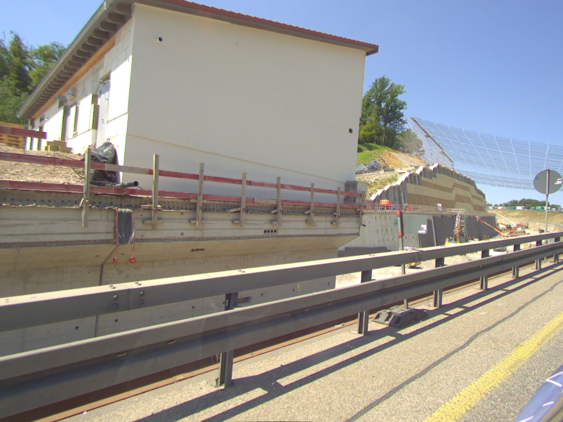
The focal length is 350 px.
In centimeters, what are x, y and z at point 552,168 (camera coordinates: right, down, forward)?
(850, -129, 1106)

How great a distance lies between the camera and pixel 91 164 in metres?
7.86

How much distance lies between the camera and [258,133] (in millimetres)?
11871

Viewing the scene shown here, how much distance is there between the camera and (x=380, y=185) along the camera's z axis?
76601 millimetres

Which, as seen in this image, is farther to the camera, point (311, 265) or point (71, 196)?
point (311, 265)

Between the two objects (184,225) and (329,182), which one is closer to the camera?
(184,225)

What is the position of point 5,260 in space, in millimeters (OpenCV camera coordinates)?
(-5826, 999, 7318)

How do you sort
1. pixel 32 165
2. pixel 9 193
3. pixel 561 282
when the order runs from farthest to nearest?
pixel 32 165 > pixel 561 282 > pixel 9 193

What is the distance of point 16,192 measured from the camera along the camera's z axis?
7.01 m

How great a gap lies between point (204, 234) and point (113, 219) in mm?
2554

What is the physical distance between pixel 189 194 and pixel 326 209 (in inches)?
232

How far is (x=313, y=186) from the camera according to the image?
13.7 metres

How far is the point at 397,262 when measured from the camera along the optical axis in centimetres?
5030

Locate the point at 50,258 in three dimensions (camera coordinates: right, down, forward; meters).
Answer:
(-5.27, 1.04, 7.90)

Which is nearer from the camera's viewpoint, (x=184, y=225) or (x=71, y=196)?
(x=71, y=196)

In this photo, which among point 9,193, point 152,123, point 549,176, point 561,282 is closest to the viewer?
point 9,193

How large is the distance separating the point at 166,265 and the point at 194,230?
156 centimetres

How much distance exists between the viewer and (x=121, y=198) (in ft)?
27.6

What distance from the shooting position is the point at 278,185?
1169 cm

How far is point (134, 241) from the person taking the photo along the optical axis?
27.2 ft

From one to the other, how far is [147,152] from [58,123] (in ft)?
30.3

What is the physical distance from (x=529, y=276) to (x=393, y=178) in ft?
243

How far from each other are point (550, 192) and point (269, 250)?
366 inches
